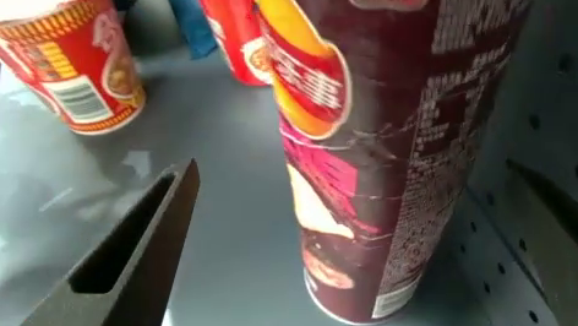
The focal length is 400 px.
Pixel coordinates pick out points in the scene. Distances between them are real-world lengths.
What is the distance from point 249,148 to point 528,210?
20.3 cm

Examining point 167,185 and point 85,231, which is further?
point 85,231

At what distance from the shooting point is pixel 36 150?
1.010ft

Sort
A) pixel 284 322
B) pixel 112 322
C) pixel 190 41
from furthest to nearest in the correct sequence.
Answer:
pixel 190 41
pixel 284 322
pixel 112 322

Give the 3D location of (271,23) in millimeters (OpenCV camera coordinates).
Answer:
(-3, -30, 89)

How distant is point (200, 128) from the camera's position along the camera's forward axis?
0.998ft

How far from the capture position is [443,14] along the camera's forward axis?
0.229 ft

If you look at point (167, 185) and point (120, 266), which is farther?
point (167, 185)

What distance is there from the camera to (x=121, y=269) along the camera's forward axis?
8.7 cm

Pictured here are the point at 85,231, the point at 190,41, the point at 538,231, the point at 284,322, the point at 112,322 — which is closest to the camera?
the point at 112,322

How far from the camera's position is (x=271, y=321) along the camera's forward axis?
20.5 centimetres

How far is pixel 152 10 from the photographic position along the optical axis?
426 mm

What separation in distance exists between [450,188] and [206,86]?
0.848 feet

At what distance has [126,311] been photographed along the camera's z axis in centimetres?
7.8

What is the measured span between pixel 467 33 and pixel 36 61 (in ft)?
0.902

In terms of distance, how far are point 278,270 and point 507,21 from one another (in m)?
0.176

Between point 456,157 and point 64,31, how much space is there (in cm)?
25.0

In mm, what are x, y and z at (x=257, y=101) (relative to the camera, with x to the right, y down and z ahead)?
(-23, -47, 314)

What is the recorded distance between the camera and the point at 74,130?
32.2cm

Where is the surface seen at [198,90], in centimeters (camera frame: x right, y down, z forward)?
(-7.1, -5.8, 33.5)

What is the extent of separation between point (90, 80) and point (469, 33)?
276 mm

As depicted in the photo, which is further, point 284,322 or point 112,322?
point 284,322

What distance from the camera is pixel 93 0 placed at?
0.264 metres
